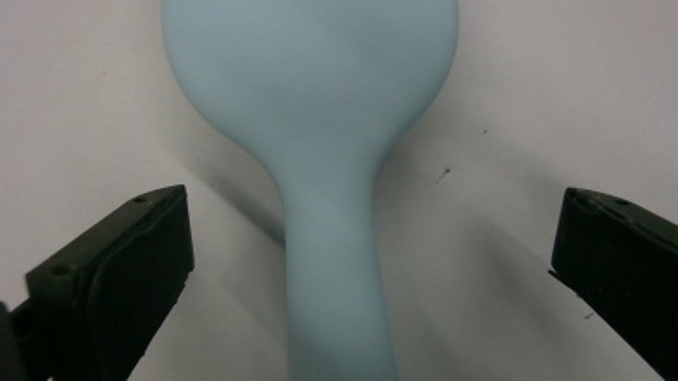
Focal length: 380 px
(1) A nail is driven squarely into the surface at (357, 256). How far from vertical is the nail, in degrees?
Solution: 22°
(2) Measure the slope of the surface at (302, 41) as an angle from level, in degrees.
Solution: 9°
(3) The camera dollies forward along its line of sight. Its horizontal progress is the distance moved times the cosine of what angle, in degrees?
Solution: 82°
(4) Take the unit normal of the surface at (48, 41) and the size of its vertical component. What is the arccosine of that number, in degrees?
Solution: 0°
